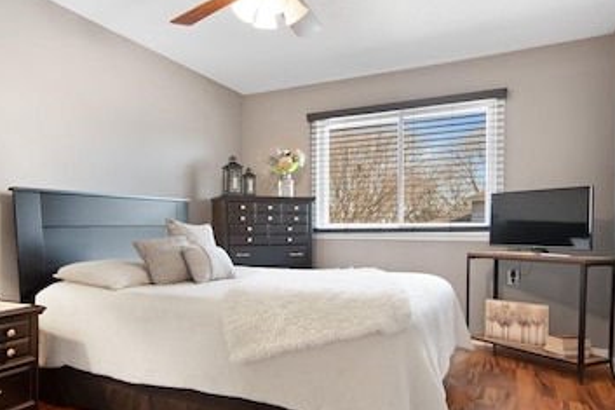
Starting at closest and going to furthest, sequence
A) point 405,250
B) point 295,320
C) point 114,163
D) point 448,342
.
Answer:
point 295,320 < point 448,342 < point 114,163 < point 405,250

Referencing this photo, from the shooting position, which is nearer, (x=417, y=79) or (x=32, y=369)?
(x=32, y=369)

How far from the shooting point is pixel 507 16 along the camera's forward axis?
3.70m

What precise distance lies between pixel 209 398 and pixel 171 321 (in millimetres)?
414

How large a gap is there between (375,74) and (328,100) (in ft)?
1.73

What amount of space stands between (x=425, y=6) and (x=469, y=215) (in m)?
1.97

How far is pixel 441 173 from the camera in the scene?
469 centimetres

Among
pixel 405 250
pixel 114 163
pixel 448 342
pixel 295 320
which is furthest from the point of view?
pixel 405 250

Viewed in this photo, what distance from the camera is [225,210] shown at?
438 centimetres

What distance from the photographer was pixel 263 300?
215cm

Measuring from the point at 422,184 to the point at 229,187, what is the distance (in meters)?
1.88

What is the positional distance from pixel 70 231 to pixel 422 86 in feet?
11.1

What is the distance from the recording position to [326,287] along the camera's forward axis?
2329mm

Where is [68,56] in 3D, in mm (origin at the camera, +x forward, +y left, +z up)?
(3183, 1696, 1042)

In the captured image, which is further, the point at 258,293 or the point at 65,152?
the point at 65,152

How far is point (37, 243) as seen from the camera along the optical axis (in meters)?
2.80

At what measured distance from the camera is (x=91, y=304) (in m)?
2.48

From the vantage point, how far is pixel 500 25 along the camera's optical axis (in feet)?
12.6

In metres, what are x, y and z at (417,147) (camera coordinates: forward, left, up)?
(4.77, -1.01, 0.54)

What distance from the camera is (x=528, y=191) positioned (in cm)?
408

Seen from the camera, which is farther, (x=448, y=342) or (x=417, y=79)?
(x=417, y=79)

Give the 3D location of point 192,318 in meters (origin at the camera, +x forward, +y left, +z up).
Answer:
(2.24, 0.57, -0.56)

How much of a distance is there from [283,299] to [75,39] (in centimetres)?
250
